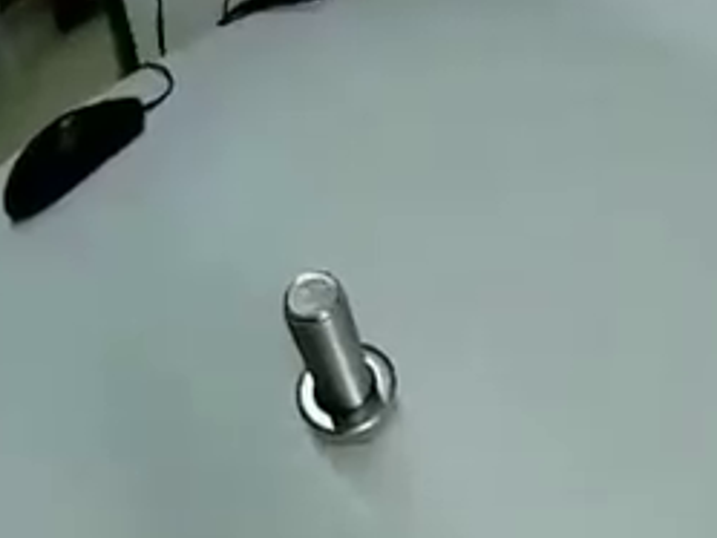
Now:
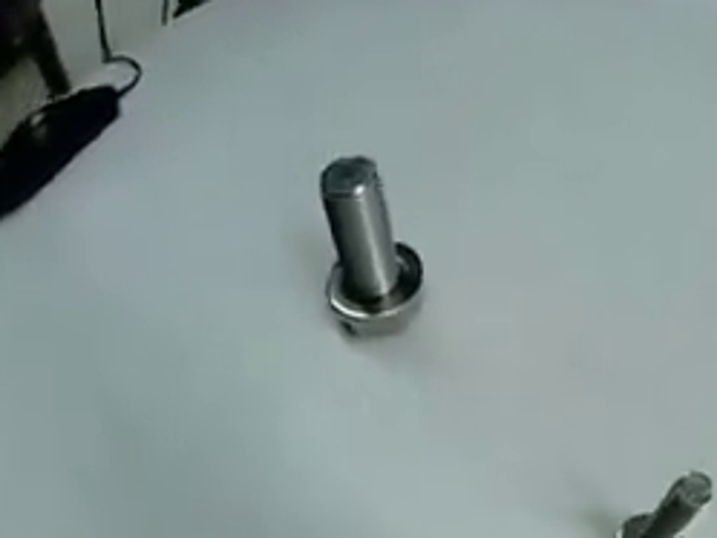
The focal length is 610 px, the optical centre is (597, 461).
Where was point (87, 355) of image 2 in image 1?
[74, 400]
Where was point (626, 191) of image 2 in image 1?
[630, 304]
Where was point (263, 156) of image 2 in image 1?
[268, 212]
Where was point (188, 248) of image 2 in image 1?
[181, 305]
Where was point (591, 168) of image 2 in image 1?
[598, 273]
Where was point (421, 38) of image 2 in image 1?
[450, 94]
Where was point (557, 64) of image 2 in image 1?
[585, 142]
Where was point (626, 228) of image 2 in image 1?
[622, 350]
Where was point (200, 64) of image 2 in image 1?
[228, 89]
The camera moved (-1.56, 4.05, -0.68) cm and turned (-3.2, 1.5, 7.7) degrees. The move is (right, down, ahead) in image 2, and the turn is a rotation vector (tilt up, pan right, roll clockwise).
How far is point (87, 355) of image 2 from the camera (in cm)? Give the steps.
Match in image 1: (74, 400)
Lens distortion: too large to triangulate
Estimated depth ≈ 19.3 cm
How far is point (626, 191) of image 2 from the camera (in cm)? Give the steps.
Match in image 1: (630, 304)
Lens distortion: too large to triangulate
Estimated depth ≈ 25.5 cm
